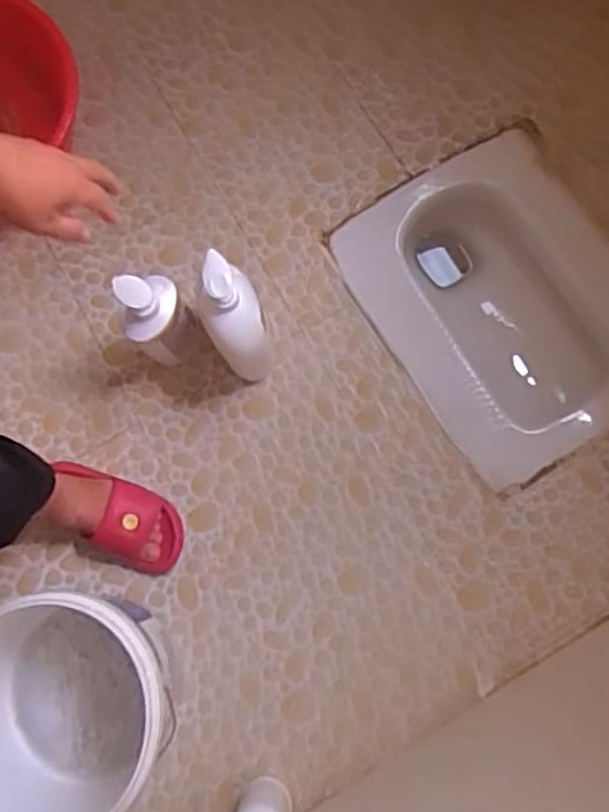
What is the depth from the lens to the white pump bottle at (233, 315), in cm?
106.4
